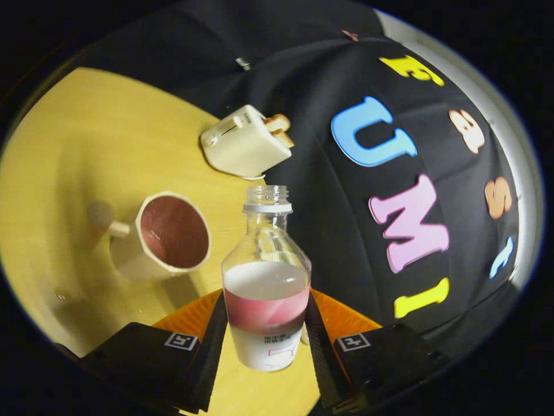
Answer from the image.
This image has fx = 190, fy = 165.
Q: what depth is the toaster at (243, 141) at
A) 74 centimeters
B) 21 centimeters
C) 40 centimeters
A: C) 40 centimeters
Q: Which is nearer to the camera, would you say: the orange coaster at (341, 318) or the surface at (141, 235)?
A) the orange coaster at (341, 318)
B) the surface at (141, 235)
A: A) the orange coaster at (341, 318)
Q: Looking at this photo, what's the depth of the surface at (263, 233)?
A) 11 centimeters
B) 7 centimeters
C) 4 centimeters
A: A) 11 centimeters
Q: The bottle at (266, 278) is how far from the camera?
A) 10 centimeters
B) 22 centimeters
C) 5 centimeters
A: A) 10 centimeters
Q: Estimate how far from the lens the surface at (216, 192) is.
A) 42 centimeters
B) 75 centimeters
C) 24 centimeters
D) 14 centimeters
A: A) 42 centimeters
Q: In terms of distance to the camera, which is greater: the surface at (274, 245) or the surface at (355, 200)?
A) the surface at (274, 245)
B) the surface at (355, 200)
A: B) the surface at (355, 200)
